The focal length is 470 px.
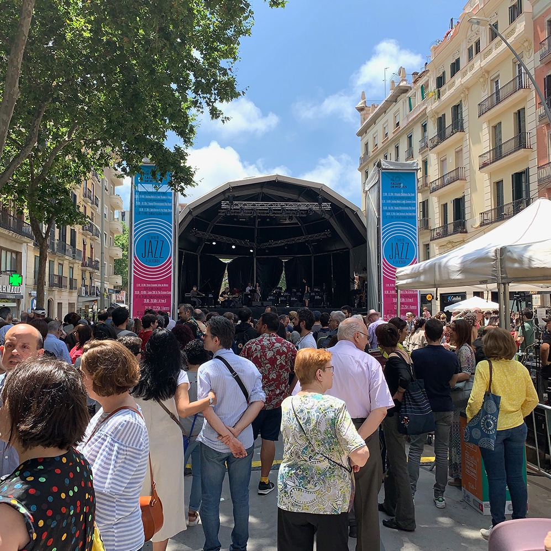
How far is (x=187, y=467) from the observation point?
5188mm

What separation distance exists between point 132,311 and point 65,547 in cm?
1051

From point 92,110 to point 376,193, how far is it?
7750 mm

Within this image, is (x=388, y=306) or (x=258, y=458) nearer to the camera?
(x=258, y=458)

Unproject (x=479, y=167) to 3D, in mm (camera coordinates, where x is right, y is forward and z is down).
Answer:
(10564, 24281, -5611)

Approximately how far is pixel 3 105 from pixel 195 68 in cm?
366

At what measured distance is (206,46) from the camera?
9.14 m

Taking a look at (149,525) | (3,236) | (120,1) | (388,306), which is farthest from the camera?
(3,236)

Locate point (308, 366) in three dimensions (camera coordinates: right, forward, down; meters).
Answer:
(0.18, 2.54, 0.49)

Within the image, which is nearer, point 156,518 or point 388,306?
point 156,518

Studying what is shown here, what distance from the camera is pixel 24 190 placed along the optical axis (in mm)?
11188

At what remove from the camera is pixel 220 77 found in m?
9.41

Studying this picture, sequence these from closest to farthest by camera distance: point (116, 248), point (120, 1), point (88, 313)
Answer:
1. point (120, 1)
2. point (88, 313)
3. point (116, 248)

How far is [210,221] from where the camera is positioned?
65.3ft

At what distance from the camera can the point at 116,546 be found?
72.7 inches

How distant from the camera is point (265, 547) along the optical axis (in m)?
3.43

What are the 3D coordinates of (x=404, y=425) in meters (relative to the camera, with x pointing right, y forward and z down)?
(1.00, 3.62, 1.16)

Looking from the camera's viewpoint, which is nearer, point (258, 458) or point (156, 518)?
point (156, 518)

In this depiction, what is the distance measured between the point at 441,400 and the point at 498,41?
2415cm

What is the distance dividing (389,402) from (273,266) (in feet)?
66.9

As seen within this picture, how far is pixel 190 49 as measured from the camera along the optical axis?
29.0 ft

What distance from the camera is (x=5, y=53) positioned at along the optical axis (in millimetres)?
7844

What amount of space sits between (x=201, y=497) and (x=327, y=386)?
139cm
